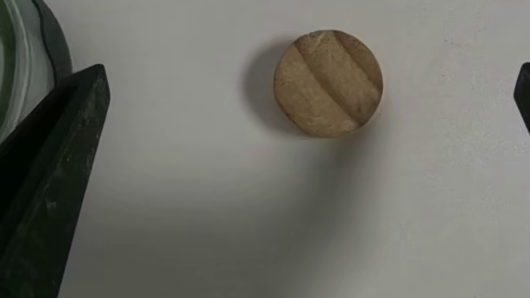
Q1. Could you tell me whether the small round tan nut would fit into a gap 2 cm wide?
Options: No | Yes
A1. No

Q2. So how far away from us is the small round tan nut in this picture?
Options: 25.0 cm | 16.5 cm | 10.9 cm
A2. 16.5 cm

